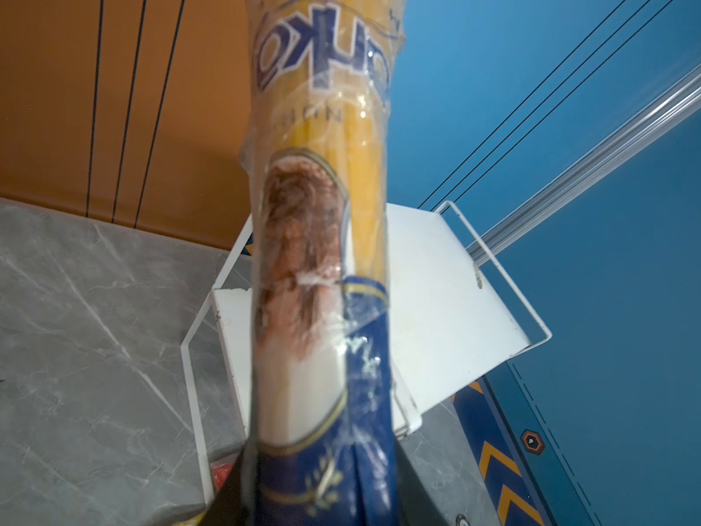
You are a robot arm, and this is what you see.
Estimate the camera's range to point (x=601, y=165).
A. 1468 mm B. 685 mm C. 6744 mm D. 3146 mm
B

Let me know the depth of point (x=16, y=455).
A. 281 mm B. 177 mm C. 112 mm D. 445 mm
A

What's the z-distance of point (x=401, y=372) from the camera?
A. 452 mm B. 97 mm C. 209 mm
C

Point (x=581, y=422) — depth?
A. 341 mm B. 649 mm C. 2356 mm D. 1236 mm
B

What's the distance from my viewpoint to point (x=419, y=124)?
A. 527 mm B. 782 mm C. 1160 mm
A

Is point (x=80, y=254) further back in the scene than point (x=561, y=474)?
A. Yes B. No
B

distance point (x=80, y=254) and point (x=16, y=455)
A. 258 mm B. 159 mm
A

